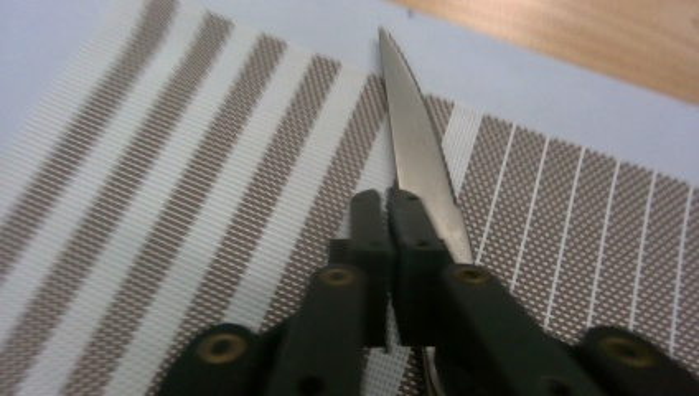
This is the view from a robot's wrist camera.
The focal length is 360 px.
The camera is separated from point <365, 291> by 68 mm.
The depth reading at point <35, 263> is 110 mm.
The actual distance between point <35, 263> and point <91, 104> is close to 56 mm.
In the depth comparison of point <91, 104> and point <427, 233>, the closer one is point <427, 233>.
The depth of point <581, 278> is 116 mm.
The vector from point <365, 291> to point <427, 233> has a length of 21 mm.
